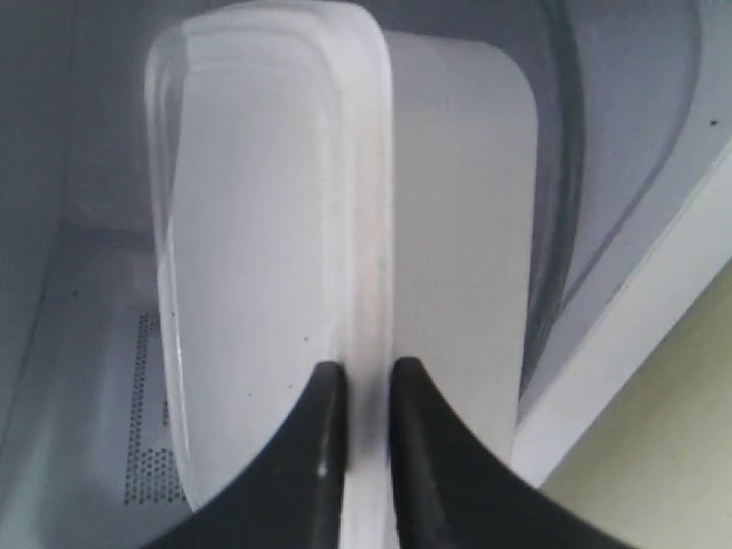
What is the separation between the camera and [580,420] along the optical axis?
8.67 inches

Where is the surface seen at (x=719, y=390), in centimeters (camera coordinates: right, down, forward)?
(12.4, 4.9, 19.9)

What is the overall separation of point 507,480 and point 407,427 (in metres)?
0.021

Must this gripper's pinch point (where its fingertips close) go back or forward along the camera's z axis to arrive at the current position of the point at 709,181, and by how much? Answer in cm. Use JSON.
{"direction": "forward", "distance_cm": 4.7}

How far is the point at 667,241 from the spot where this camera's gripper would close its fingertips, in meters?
0.118

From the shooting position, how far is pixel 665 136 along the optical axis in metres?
0.183

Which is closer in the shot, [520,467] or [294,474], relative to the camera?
[294,474]

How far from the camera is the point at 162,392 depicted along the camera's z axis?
0.336 m

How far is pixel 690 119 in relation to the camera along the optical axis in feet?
0.575

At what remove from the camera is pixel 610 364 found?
0.206 metres

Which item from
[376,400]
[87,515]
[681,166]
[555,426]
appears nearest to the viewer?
[376,400]

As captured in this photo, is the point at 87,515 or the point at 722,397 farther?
the point at 87,515

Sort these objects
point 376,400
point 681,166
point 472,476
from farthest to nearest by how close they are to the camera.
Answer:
point 681,166, point 376,400, point 472,476

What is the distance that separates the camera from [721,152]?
164 millimetres

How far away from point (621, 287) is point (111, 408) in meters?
0.275

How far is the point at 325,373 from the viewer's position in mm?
108

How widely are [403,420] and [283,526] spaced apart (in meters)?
0.035

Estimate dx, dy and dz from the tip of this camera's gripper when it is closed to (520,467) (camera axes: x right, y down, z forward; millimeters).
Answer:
(64, 56, 110)

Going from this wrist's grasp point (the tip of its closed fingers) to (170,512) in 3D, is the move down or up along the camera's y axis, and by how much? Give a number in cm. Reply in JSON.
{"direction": "down", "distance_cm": 9.9}

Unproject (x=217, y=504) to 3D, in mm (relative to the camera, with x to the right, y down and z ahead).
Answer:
(-17, 30, 68)

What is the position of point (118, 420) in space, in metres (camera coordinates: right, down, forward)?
(-0.137, 0.094, 0.317)

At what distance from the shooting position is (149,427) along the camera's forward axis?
12.50 inches

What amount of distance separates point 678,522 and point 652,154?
0.131 m

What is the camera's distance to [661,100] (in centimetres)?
18.5

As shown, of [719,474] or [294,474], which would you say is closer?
[294,474]

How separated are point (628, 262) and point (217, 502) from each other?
0.161 metres
